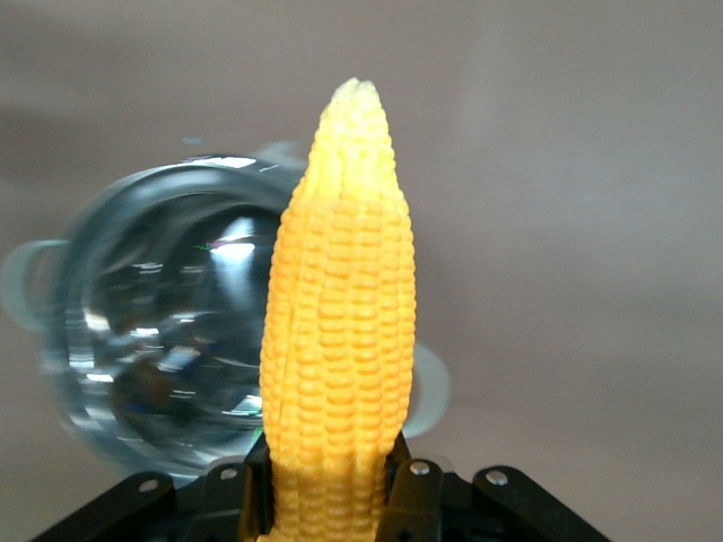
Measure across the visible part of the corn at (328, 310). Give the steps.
Real span: about 4.3 cm
Edges: (267, 307), (414, 316)
Apparent span = sqrt((414 - 267)^2 + (316 - 307)^2) = 147 px
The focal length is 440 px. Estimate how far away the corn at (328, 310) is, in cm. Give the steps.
Depth = focal length * real span / apparent span = 440 * 4.3 / 147 = 12.9 cm
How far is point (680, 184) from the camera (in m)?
0.37
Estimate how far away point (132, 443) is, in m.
0.30
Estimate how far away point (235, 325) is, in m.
0.37
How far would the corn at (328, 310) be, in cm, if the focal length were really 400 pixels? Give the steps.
Depth = focal length * real span / apparent span = 400 * 4.3 / 147 = 11.7 cm
